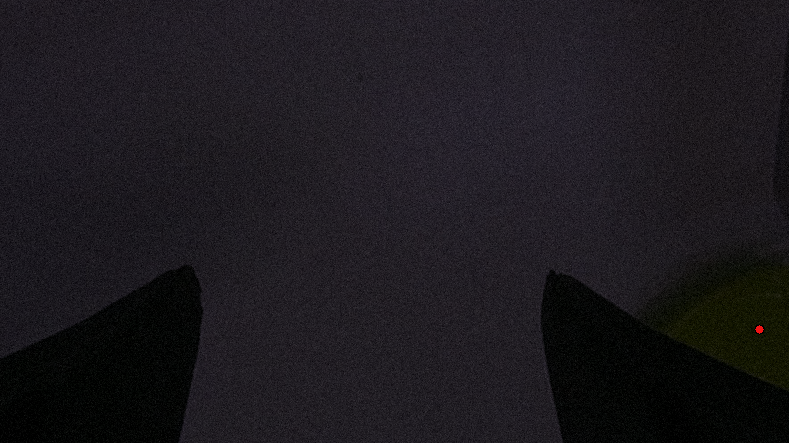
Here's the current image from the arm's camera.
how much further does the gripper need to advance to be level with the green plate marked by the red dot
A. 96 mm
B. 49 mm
A.
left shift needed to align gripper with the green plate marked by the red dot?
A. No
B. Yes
A.
